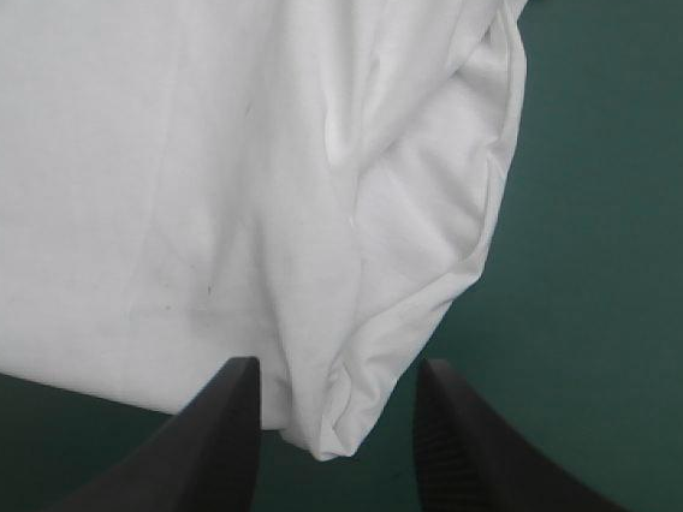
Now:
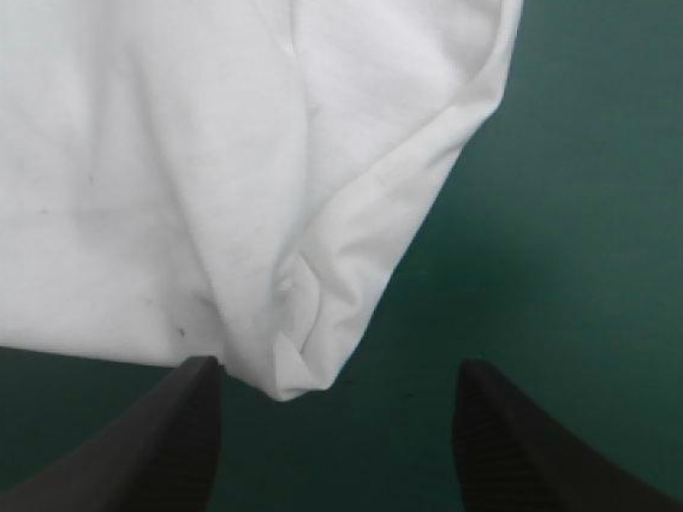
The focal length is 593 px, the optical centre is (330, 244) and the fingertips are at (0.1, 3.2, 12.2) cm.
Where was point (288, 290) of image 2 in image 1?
[335, 381]
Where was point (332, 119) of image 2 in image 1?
[372, 270]
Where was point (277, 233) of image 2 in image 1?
[335, 341]
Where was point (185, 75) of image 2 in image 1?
[291, 235]
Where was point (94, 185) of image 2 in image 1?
[210, 294]
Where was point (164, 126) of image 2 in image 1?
[273, 264]
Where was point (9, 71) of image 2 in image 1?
[158, 210]
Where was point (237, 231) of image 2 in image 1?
[311, 337]
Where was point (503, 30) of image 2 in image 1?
[485, 231]
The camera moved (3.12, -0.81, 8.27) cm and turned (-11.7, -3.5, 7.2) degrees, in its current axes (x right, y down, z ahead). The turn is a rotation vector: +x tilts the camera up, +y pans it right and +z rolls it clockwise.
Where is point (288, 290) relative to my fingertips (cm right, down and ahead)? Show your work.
Match in image 1: (335, 381)
Lens distortion: small
With the camera's turn undone = (335, 381) rotated by (11.7, 3.5, -7.2) degrees = (380, 254)
Shift in x = 380 - 288 = 92 px
Pixels from centre = 380 - 330 = 50 px
Depth = (focal length * move right - pixels from centre * move ahead) / shift = (593 * 3.12 - 50 * 8.27) / 92 = (1850.16 - 413.5) / 92 = 1436.66 / 92 = 15.6 cm
Right of the camera = (x - centre x) * depth / focal length = (288 - 330) * 15.6 / 593 = -1.1 cm
Down from the camera = (y - centre y) * depth / focal length = (290 - 244) * 15.6 / 593 = 1.2 cm
From the fingertips = (right, down, depth) - fingertips = (-1.1, 1.2, 15.6) - (0.1, 3.2, 12.2) = (-1.2, -2.0, 3.4) cm
If I closed now, would that point be between the fingertips? no
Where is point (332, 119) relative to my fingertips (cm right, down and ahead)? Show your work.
Match in image 1: (372, 270)
Lens distortion: small
With the camera's turn undone = (372, 270) rotated by (11.7, 3.5, -7.2) degrees = (405, 140)
Shift in x = 405 - 332 = 73 px
Pixels from centre = 405 - 330 = 75 px
Depth = (focal length * move right - pixels from centre * move ahead) / shift = (593 * 3.12 - 75 * 8.27) / 73 = (1850.16 - 620.25) / 73 = 1229.91 / 73 = 16.8 cm
Right of the camera = (x - centre x) * depth / focal length = (332 - 330) * 16.8 / 593 = 0.1 cm
Down from the camera = (y - centre y) * depth / focal length = (119 - 244) * 16.8 / 593 = -3.5 cm
From the fingertips = (right, down, depth) - fingertips = (0.1, -3.5, 16.8) - (0.1, 3.2, 12.2) = (0.0, -6.7, 4.6) cm
If I closed now, would that point be between the fingertips? no
